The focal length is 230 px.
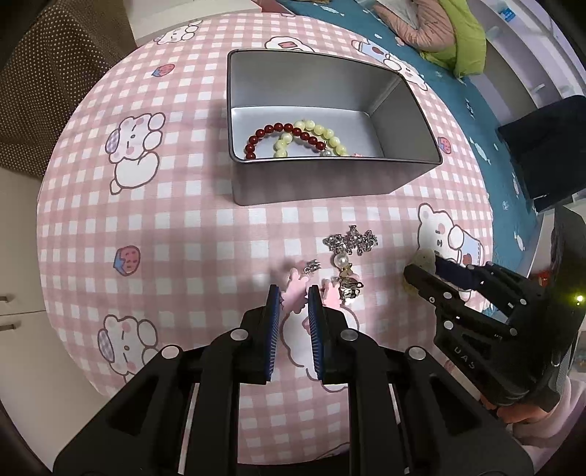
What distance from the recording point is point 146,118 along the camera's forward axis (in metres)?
0.153

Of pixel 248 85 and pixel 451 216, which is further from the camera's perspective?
pixel 451 216

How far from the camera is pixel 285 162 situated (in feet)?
0.340

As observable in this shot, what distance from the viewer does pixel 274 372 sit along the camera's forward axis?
0.145m

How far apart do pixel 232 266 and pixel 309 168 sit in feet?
0.280

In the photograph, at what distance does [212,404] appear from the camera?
4.4cm

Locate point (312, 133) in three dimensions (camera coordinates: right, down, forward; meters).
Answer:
(0.017, -0.089, 0.181)

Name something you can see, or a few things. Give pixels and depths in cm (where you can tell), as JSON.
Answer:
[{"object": "red bead bracelet", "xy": [278, 128]}, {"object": "pink charm", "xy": [295, 297], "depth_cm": 13.0}, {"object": "gold clasp", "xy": [345, 271], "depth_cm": 16.8}, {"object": "pale yellow bead bracelet", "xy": [322, 132]}, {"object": "small silver clasp", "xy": [311, 266], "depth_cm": 16.5}, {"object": "open silver tin", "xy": [329, 183], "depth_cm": 14.4}]

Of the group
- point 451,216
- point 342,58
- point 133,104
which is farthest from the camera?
point 451,216

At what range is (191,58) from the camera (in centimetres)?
17.3

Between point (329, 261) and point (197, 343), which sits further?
point (329, 261)

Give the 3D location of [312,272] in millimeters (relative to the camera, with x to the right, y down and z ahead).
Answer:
(14, 27, 164)

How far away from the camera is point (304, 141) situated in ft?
0.586

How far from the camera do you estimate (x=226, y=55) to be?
182mm

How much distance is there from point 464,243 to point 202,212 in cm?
27.3

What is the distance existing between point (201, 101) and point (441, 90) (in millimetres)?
1126

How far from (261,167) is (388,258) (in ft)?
0.438

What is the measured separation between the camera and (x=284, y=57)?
121 mm
